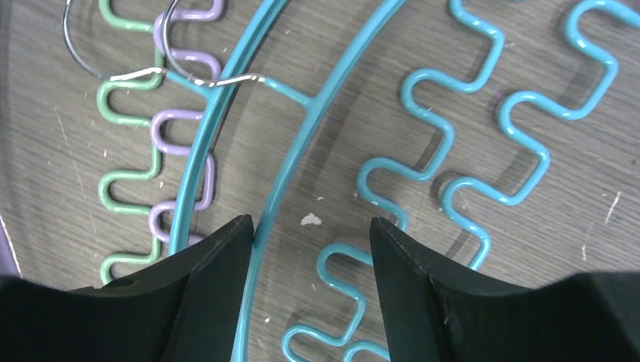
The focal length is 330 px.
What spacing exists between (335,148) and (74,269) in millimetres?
163

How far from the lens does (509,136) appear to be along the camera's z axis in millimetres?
159

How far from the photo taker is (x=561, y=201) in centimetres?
16.4

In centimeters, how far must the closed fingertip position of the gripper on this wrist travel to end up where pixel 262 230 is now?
2.7

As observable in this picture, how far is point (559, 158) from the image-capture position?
16.1 centimetres

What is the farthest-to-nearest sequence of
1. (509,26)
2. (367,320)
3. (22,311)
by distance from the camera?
1. (367,320)
2. (509,26)
3. (22,311)

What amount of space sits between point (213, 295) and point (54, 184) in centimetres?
14.6

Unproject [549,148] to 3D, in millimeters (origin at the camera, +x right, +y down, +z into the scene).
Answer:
(116, -18, 161)

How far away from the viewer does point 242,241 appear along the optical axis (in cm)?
13.1

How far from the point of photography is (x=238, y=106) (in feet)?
0.547

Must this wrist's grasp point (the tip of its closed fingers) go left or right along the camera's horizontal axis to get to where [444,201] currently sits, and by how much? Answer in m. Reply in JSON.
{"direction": "right", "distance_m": 0.067}

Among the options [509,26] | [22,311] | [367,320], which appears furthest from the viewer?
[367,320]

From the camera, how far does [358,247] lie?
17.3 cm

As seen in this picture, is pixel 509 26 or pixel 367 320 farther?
pixel 367 320

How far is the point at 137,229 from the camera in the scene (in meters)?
0.179

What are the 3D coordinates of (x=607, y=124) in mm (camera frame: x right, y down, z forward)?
(142, -30, 158)

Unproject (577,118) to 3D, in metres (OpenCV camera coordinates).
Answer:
(0.126, -0.032, 0.156)

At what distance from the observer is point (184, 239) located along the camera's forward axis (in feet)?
0.547

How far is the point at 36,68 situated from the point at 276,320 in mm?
186

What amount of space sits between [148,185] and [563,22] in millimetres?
221

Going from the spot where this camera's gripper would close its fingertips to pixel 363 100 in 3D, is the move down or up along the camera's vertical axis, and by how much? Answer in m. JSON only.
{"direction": "up", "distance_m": 0.060}

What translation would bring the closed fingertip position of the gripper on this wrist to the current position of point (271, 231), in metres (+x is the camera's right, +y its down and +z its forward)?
(-0.021, 0.007, 0.026)

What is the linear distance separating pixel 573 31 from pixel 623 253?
4.50 inches

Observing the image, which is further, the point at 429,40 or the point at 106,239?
the point at 106,239

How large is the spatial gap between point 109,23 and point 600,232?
272 mm

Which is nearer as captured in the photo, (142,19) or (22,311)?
(22,311)

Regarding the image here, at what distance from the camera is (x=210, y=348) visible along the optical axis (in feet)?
0.304
